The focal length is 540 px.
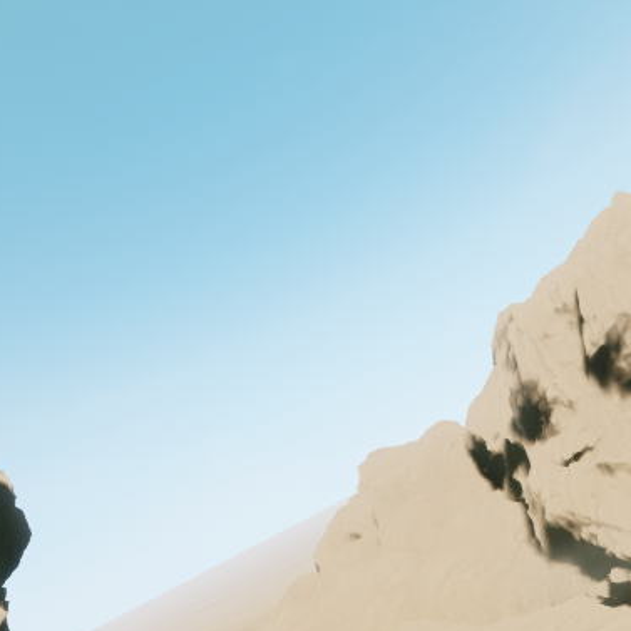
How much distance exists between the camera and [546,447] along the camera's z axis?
6676cm

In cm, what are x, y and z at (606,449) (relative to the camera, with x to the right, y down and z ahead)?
(3555, 1642, 6112)

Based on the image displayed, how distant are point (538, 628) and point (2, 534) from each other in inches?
1801

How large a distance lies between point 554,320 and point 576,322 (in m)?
2.98

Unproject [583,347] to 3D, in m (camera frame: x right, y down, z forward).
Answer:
(33.63, 4.16, 63.79)

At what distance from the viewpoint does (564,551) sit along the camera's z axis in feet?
211

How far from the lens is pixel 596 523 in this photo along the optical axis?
5786 centimetres

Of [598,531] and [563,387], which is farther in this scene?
[563,387]

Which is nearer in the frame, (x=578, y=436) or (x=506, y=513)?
(x=578, y=436)

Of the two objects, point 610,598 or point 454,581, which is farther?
point 454,581

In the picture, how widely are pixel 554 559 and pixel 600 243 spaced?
149 feet

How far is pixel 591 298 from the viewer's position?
203ft

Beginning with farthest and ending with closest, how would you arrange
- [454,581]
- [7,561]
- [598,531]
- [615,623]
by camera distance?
[454,581] > [598,531] > [615,623] > [7,561]

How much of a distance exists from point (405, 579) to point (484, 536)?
518 inches

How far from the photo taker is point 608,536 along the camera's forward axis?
5680cm

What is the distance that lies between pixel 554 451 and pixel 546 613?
65.9 feet

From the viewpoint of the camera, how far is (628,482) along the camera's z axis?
187 feet

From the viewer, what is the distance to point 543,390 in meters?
65.6

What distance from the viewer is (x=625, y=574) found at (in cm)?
5630

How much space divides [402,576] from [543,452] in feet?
90.6

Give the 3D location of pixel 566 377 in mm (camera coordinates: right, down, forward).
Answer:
(31779, 7975, 64246)

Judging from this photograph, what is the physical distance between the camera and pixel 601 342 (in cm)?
6159

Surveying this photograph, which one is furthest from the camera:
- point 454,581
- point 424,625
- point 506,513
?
point 506,513
